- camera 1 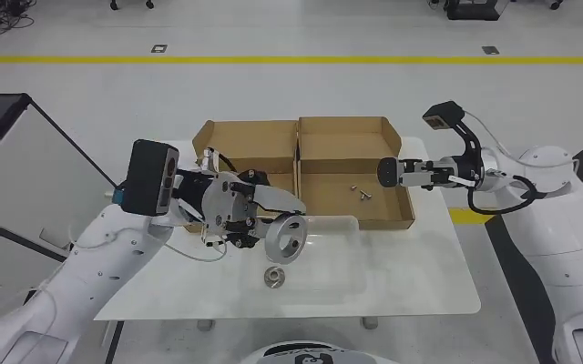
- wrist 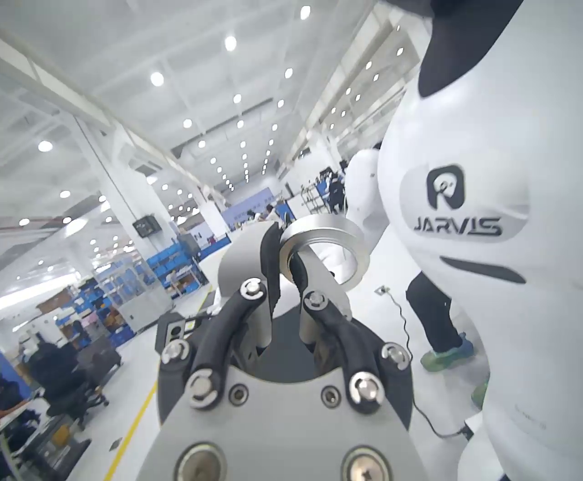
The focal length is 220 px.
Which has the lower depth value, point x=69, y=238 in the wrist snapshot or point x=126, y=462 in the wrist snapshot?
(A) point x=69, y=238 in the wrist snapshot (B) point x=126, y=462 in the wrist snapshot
(B)
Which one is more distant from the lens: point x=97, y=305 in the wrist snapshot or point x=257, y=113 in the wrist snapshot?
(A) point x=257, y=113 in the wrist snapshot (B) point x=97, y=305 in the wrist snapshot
(A)
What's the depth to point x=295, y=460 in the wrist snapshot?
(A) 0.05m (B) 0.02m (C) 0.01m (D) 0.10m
(A)
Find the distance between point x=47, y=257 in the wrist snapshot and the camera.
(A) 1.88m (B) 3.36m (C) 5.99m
(C)
